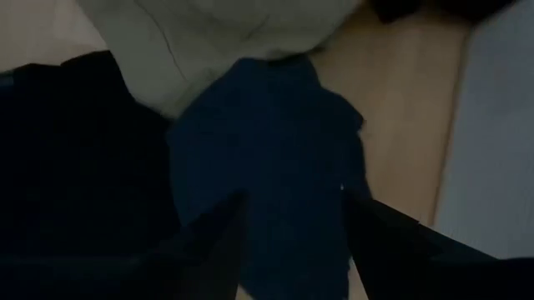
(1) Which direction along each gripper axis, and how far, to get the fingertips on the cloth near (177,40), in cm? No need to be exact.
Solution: left by 7cm / up by 6cm / forward by 10cm
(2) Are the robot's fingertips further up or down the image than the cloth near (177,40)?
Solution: down
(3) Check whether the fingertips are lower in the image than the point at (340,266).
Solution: no
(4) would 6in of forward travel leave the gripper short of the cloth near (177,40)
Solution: no
